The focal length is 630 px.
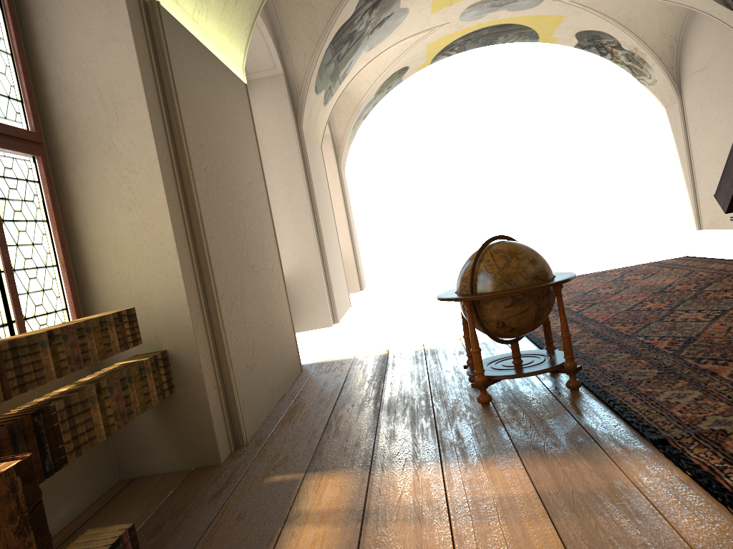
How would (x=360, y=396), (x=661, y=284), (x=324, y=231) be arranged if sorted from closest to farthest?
(x=360, y=396)
(x=661, y=284)
(x=324, y=231)

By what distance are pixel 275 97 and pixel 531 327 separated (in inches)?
352

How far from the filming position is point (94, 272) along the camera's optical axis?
524 cm

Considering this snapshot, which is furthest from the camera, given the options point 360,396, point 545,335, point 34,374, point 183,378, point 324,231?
point 324,231

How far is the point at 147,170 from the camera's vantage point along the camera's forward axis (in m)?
5.14

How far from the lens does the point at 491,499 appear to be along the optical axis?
3707 mm

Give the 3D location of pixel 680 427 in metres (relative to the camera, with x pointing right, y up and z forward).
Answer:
(2.07, -0.92, 4.19)

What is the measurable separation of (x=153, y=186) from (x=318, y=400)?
2954mm

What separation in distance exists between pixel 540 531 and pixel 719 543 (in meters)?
0.81

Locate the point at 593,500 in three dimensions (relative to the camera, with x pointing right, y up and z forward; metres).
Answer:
(1.24, -1.16, 3.45)

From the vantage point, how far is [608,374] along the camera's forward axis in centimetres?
573

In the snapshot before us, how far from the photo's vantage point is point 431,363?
25.4 ft

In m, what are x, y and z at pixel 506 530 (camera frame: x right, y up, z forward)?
(0.73, -1.27, 3.31)

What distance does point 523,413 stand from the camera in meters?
5.16

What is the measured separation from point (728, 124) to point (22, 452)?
64.0 feet

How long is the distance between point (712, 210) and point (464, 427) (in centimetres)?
1784

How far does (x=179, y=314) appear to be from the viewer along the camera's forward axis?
5.23m

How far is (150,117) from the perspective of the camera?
5.12 m

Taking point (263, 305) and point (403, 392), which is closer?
point (403, 392)

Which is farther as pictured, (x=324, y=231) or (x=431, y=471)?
(x=324, y=231)

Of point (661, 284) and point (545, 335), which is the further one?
point (661, 284)

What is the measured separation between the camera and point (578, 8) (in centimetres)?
1847

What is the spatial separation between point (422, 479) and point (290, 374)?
13.5 ft
